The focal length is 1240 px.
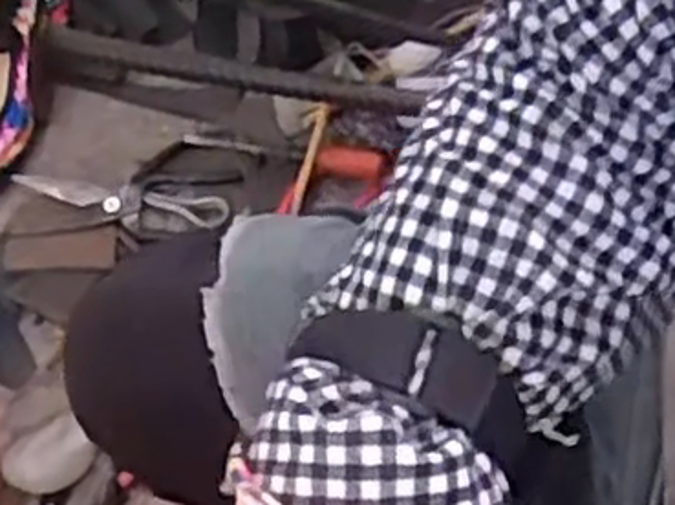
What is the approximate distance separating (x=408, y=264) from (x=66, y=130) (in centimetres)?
60.9

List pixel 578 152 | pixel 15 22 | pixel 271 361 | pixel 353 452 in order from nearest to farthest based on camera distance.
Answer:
pixel 353 452 < pixel 578 152 < pixel 271 361 < pixel 15 22

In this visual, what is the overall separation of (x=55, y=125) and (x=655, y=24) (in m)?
0.648

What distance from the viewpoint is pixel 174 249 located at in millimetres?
519

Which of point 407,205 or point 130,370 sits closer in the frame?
point 407,205

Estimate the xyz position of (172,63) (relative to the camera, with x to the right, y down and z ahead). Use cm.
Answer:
(-11.0, -12.6, 82.6)

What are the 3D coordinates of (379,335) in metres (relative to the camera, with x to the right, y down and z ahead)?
(0.011, 0.021, 0.316)

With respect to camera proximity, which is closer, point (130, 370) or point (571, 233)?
point (571, 233)

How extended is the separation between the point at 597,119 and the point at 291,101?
1.787ft

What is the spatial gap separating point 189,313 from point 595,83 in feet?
0.776

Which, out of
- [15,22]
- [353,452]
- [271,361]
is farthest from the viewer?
[15,22]

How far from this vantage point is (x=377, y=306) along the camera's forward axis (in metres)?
0.321

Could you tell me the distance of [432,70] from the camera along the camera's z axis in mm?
867

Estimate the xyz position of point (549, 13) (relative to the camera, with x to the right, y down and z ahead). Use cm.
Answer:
(5.5, -6.1, 31.8)

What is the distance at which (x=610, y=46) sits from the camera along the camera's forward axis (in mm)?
311

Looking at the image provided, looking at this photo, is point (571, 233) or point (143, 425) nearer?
point (571, 233)

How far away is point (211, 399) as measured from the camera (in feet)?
1.658

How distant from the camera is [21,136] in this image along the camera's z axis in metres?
0.872

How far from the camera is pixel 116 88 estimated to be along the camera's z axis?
88.8cm

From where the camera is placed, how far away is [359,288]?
1.082ft

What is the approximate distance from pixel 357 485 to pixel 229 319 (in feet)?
0.713

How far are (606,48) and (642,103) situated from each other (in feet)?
0.056

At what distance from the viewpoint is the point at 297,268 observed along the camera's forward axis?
0.504 m
